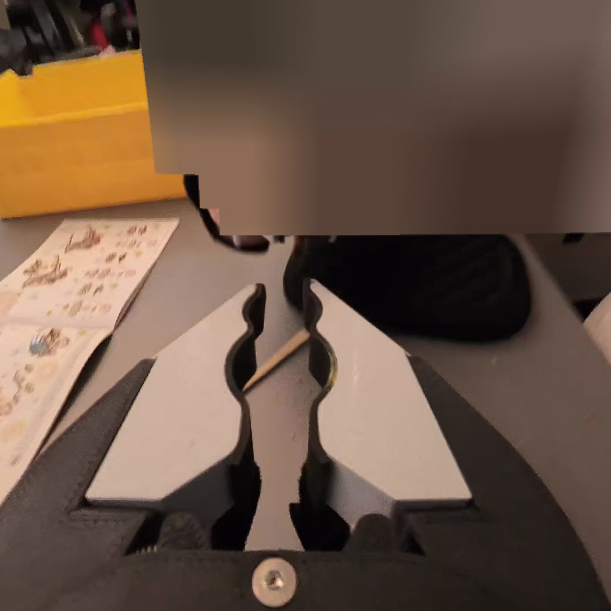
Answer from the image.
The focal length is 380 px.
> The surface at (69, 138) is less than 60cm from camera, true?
yep
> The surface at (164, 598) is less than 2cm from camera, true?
nope
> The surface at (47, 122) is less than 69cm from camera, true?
yep
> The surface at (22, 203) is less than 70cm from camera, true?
yep
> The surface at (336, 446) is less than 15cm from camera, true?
yep
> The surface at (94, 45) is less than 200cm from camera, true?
nope
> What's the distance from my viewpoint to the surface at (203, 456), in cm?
6.9
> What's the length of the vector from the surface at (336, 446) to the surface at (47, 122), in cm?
43.5
